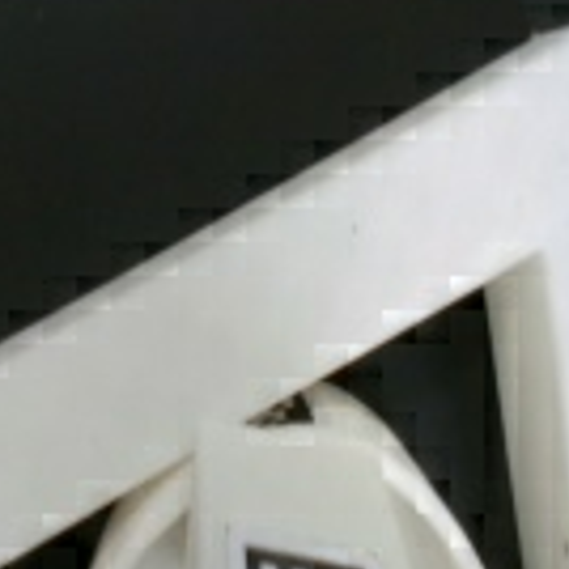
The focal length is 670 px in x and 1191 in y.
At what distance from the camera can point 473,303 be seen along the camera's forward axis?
165mm

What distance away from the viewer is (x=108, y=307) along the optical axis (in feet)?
0.397

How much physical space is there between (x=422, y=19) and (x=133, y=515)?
91mm

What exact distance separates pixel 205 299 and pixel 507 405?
0.261 feet

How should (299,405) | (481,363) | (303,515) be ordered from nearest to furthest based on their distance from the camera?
(303,515) < (299,405) < (481,363)

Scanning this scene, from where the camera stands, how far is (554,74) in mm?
133

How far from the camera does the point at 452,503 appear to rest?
0.549 feet

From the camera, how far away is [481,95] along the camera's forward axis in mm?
131

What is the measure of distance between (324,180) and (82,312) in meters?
0.047

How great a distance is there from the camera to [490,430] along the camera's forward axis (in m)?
0.168

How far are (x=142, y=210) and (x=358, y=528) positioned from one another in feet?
0.221

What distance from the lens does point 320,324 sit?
12.8 cm

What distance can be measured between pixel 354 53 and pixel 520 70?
0.127 ft

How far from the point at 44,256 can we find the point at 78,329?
33mm

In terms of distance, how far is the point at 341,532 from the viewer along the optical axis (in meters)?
0.111

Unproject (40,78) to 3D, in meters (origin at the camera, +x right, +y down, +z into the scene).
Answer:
(-0.054, -0.025, 0.146)

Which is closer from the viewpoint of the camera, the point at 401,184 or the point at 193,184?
the point at 401,184

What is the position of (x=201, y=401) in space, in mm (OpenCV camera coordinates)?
(-16, 12, 125)

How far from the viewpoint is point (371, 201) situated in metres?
0.128

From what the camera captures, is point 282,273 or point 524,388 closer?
point 282,273

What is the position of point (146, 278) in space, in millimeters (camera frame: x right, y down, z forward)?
(-26, -1, 123)

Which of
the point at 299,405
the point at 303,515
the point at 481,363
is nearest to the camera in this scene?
the point at 303,515

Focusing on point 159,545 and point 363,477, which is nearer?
point 363,477
